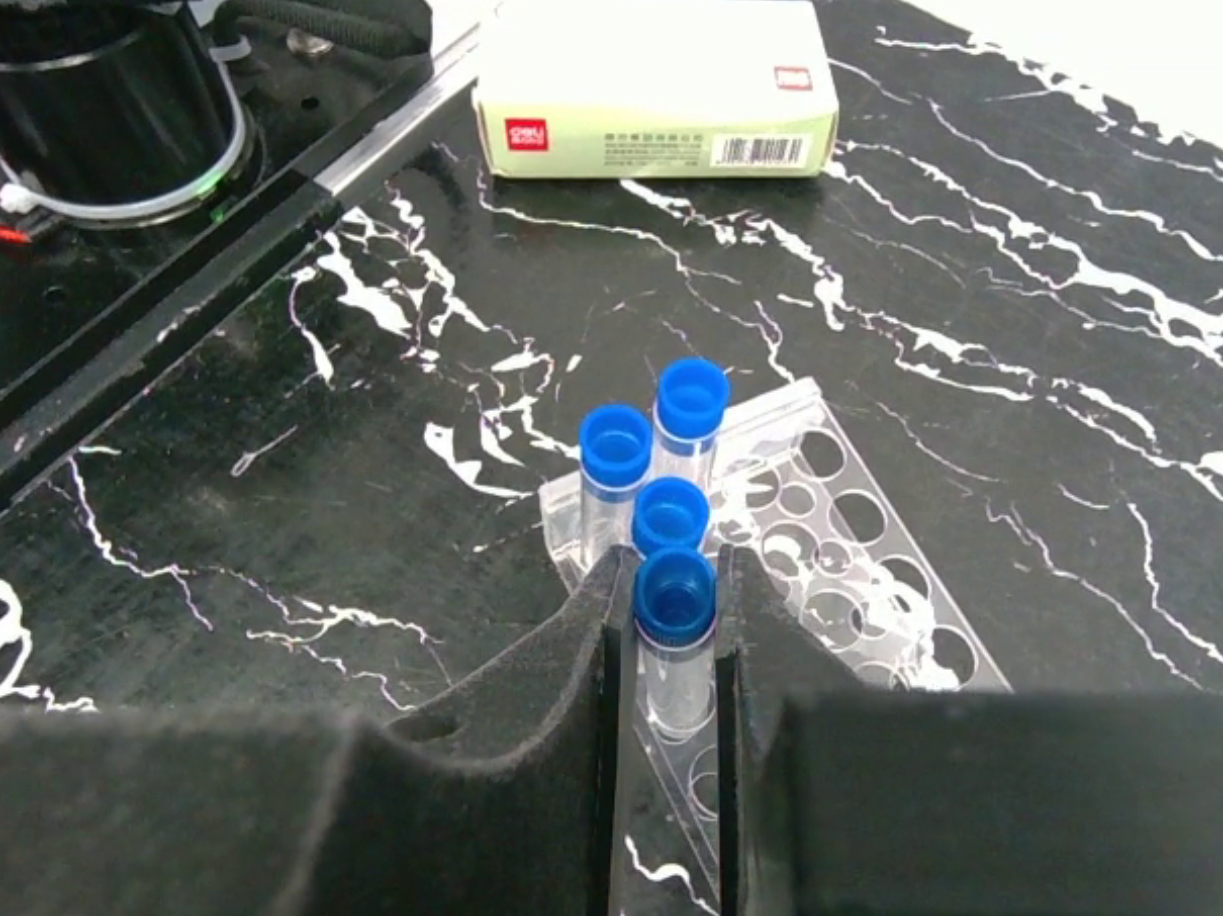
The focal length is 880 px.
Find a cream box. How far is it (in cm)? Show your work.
Location: (655, 85)
Endpoints: (476, 86), (833, 86)
Size in pixels = 833 - 476 = 357 px
Actual size ≈ 11.2 cm
Depth = focal length * actual size / size in pixels = 880 * 11.2 / 357 = 27.6 cm
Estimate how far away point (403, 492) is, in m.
0.234
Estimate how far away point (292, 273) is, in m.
0.263
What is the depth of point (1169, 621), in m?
0.243
